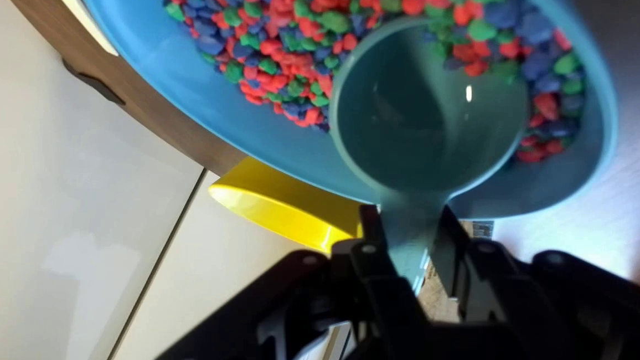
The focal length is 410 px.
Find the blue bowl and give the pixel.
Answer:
[194,98]

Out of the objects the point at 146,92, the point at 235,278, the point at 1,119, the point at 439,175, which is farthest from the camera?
the point at 235,278

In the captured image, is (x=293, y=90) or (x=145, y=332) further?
(x=145, y=332)

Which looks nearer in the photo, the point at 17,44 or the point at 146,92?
the point at 146,92

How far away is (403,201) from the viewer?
142mm

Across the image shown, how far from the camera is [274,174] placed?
13.11 inches

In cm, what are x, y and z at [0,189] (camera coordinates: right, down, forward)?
(-112.9, 3.3, 146.5)

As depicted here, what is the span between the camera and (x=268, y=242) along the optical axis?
207.2 cm

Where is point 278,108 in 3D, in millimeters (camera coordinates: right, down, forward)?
(-21, -37, 210)

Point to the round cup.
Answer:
[423, 120]

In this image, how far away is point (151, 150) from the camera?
1.824m

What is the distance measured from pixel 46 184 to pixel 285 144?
167.6 cm

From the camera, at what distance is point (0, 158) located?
146.7cm

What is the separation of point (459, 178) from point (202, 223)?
6.225 ft

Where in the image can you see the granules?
[282,60]

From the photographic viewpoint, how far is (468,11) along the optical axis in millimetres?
111

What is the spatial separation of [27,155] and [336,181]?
66.52 inches

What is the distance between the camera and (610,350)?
0.101m

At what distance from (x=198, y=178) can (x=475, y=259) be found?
194.1cm

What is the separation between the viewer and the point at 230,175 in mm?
350
